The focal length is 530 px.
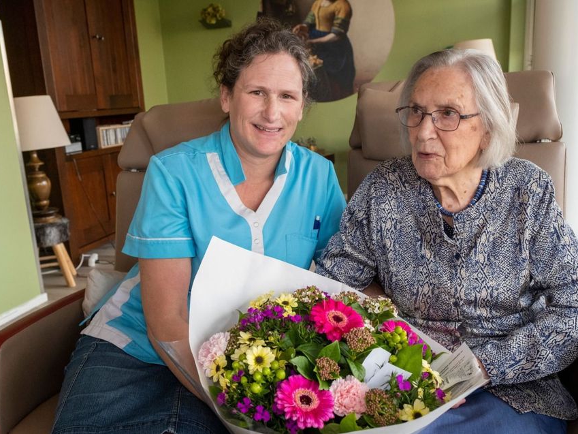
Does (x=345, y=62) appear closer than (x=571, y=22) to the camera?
No

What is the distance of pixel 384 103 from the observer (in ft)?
5.28

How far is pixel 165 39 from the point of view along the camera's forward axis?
5.44m

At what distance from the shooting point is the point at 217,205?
4.17 feet

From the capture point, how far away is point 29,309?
322cm

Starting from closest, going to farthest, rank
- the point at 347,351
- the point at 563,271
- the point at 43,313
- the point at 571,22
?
the point at 347,351 → the point at 563,271 → the point at 43,313 → the point at 571,22

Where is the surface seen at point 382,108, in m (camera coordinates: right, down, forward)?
(0.29, -0.33, 1.61)

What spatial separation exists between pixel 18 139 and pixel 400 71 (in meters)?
3.18

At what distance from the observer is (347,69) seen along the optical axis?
486cm

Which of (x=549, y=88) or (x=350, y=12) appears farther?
(x=350, y=12)

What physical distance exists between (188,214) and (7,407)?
1.90 feet

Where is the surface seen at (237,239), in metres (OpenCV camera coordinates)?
(-0.12, 0.05, 1.29)

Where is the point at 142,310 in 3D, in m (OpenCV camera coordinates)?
(-0.36, 0.23, 1.32)

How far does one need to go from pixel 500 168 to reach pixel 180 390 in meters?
0.86

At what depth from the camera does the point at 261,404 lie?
761 millimetres

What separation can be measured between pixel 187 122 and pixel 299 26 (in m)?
3.62

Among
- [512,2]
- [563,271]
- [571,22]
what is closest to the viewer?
[563,271]

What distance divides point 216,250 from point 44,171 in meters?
3.41

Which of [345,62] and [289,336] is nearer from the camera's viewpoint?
[289,336]

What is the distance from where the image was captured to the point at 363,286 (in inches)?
52.6

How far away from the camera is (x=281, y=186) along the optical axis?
1.34 m

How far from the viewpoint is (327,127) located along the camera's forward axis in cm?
503

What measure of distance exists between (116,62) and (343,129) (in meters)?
2.11
